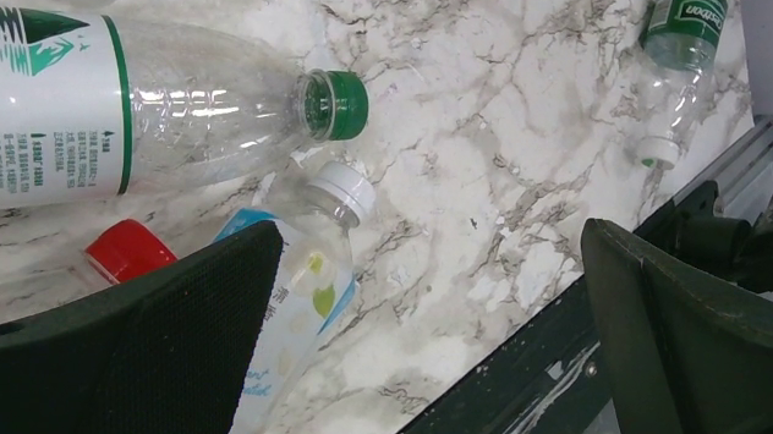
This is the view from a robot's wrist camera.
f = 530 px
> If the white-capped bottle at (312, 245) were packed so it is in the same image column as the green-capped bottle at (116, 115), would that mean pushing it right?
no
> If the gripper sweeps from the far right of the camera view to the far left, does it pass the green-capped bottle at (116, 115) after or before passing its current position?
after
